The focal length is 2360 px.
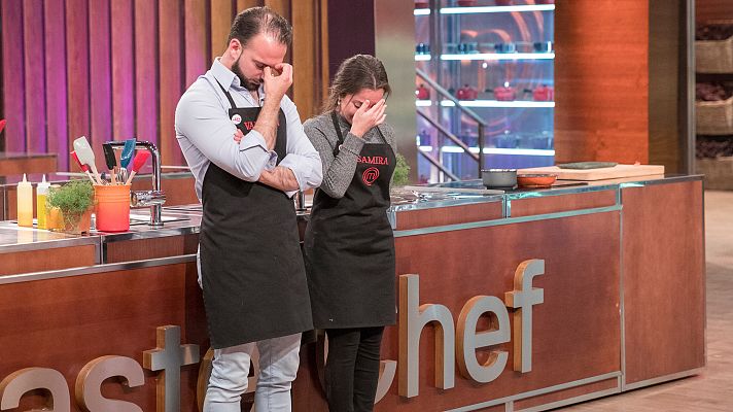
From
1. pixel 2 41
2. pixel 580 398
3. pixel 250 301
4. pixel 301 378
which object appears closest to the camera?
pixel 250 301

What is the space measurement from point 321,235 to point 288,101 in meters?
0.52

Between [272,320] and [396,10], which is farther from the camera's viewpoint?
[396,10]

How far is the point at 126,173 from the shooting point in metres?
6.80

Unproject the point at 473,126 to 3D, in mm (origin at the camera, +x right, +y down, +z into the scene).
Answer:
(1018, -763, 22538)

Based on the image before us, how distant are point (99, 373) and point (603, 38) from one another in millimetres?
10417

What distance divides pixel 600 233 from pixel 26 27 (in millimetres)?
3756

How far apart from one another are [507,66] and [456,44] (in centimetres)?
84

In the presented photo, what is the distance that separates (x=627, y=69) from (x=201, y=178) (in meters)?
10.4

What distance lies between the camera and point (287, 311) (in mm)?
6377

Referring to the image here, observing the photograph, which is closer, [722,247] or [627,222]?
[627,222]

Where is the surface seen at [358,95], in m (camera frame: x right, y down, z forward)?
(-0.02, -0.34, 7.23)

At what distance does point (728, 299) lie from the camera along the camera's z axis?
1417 cm

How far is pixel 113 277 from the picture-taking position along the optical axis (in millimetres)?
6505

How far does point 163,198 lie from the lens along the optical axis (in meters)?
6.98

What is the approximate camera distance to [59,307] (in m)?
6.27

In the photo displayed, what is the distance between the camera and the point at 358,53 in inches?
518

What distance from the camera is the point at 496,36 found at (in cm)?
2215

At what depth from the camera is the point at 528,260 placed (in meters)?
8.91

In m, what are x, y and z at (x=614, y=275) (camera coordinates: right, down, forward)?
(1.00, 0.28, 9.53)

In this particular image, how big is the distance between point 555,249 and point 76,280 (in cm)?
313

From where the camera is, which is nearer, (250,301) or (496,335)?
(250,301)

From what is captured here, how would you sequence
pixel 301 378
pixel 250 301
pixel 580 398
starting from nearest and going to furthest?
pixel 250 301, pixel 301 378, pixel 580 398
